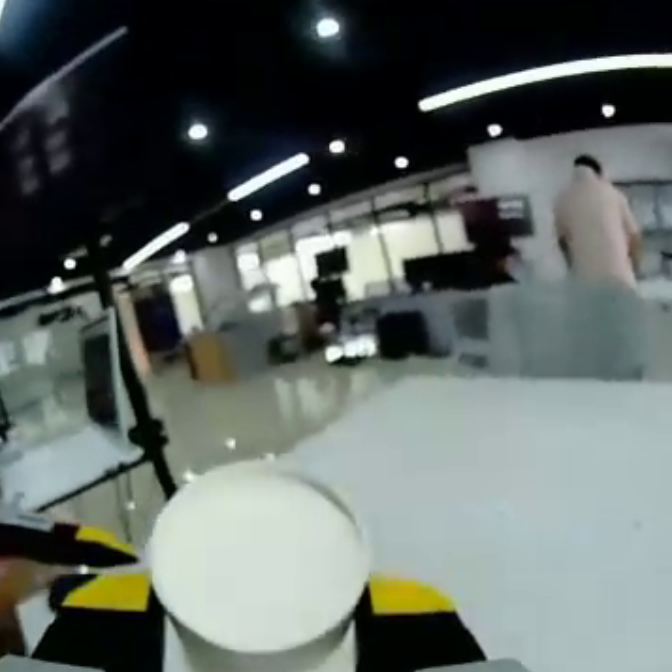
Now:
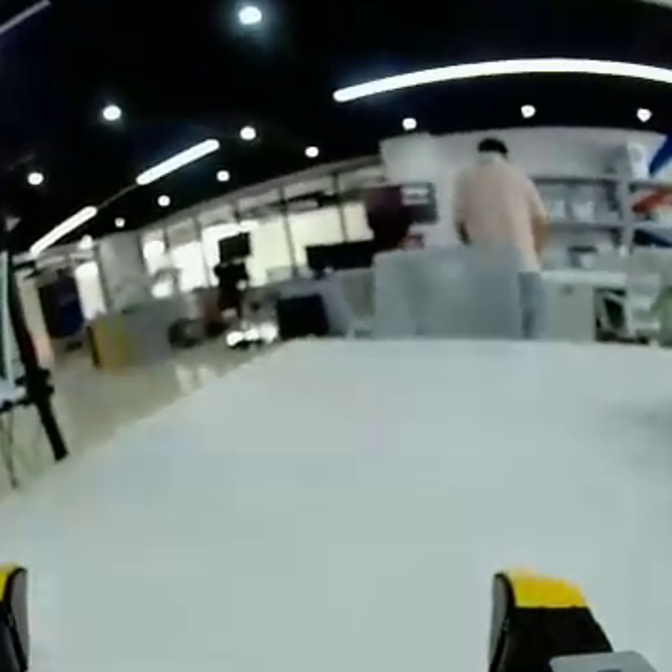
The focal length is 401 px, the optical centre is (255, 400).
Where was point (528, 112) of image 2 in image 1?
[608, 111]
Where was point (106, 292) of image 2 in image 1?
[202, 308]
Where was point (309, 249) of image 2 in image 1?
[406, 262]
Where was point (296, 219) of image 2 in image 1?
[390, 229]
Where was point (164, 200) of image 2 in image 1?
[256, 214]
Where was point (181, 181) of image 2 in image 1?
[272, 195]
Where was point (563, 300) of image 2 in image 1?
[661, 317]
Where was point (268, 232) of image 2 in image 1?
[363, 244]
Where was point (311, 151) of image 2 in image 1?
[400, 161]
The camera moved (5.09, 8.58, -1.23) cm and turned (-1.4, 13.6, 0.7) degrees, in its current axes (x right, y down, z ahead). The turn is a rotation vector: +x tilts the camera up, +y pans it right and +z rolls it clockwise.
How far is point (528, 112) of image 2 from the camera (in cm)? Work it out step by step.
Same point in image 1: (608, 111)
Lens distortion: too large to triangulate
Depth ≈ 290.5 cm
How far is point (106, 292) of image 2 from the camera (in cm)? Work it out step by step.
Same point in image 1: (202, 308)
Lens distortion: too large to triangulate
Depth ≈ 542.5 cm
